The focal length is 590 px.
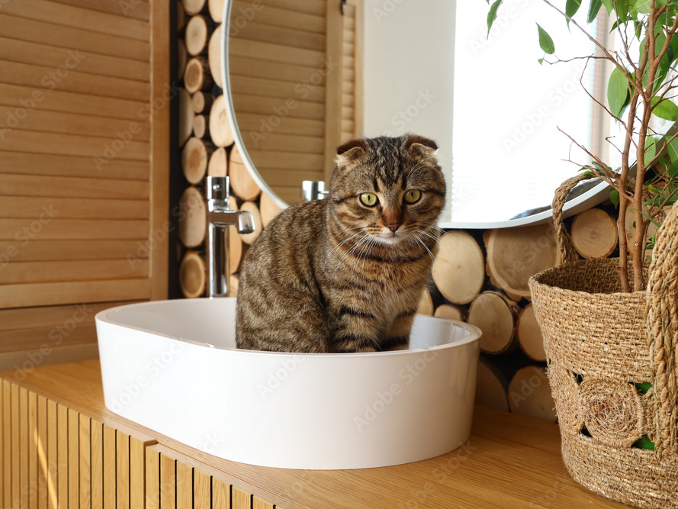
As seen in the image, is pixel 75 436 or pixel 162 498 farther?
pixel 75 436

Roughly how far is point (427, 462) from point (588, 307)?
35 centimetres

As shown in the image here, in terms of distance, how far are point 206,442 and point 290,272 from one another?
1.09ft

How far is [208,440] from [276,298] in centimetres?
28

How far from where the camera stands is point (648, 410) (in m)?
0.66

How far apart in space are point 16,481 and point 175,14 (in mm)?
1365

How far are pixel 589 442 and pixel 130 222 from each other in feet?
4.63

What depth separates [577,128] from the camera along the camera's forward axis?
979mm

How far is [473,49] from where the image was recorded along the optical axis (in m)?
1.10

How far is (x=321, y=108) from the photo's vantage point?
1.44 m

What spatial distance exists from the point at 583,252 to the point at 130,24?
4.57 feet

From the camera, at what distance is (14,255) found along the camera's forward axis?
1.54m

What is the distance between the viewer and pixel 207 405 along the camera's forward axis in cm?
90

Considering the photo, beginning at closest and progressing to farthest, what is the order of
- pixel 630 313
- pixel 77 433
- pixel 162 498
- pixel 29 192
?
pixel 630 313
pixel 162 498
pixel 77 433
pixel 29 192

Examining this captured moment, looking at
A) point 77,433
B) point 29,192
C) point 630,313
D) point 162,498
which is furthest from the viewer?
point 29,192

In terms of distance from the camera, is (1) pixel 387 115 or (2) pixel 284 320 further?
(1) pixel 387 115

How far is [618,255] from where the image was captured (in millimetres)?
960

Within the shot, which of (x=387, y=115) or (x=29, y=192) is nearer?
(x=387, y=115)

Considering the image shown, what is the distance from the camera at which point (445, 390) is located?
2.92 ft

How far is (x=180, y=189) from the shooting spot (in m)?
1.87

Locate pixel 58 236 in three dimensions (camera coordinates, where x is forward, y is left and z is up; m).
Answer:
(1.61, 0.76, 0.05)

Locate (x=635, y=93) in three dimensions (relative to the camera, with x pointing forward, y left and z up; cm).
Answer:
(72, -36, 20)

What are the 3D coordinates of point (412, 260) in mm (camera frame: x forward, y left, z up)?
(1014, -125, -10)
